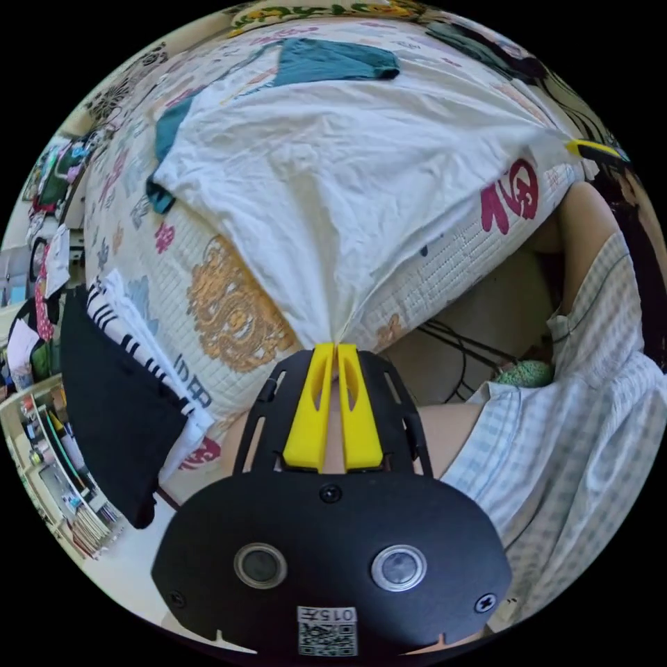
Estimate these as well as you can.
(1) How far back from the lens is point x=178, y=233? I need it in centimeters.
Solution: 21.7 centimeters
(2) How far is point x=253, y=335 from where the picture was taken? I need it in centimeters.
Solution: 23.7 centimeters
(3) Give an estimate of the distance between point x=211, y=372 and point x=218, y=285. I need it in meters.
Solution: 0.124 meters
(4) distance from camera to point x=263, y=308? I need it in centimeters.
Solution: 23.1 centimeters
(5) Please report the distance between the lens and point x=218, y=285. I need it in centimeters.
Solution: 23.2 centimeters
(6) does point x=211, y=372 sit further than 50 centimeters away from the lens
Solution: no
